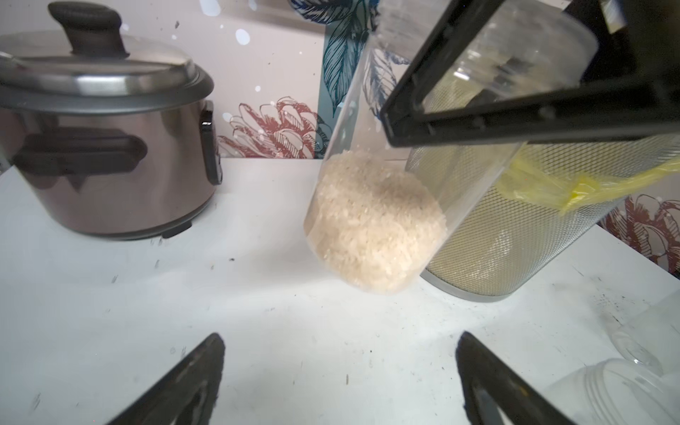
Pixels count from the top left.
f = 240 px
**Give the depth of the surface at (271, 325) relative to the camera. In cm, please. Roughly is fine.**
Approximately 26 centimetres.

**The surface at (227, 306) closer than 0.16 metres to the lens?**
No.

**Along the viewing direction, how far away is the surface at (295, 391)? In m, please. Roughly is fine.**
Approximately 0.22 metres.

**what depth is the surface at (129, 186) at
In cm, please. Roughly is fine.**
Approximately 25 centimetres.

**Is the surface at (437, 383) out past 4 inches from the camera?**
Yes.

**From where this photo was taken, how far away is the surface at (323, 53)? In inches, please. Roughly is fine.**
Approximately 19 inches.

